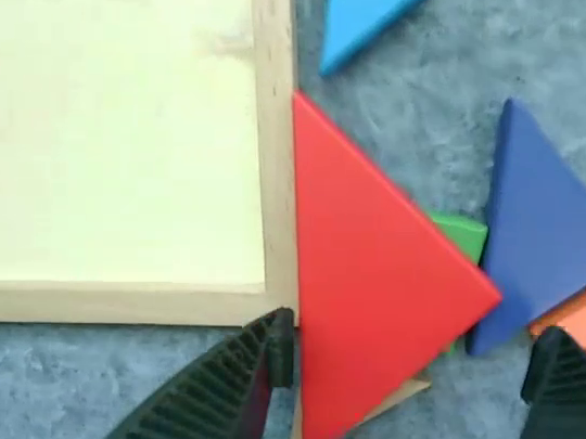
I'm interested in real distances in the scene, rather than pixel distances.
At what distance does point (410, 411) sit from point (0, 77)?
152 millimetres

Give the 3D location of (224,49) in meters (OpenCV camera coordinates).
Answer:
(-0.018, -0.044, 0.131)

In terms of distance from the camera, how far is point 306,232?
0.12m

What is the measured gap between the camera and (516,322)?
124 mm

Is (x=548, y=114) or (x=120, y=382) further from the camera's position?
(x=120, y=382)

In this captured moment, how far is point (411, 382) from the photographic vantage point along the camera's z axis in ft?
0.44

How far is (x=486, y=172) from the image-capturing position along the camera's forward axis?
0.13m

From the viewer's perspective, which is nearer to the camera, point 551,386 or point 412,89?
point 551,386

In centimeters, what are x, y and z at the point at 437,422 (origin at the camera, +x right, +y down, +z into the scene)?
(4.3, 6.1, 14.3)

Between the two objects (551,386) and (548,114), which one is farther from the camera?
(548,114)

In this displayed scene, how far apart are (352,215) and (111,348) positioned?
89 mm

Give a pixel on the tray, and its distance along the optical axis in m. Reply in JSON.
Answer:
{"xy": [278, 133], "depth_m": 0.129}

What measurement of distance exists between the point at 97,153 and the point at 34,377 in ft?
0.26

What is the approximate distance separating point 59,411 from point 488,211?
14.7 centimetres

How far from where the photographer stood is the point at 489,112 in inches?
4.87

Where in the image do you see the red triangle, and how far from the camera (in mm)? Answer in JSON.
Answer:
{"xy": [365, 285], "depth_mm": 123}

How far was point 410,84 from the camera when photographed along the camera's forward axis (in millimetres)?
127

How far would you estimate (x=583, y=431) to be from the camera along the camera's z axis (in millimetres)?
80

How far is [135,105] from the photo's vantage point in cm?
13.8
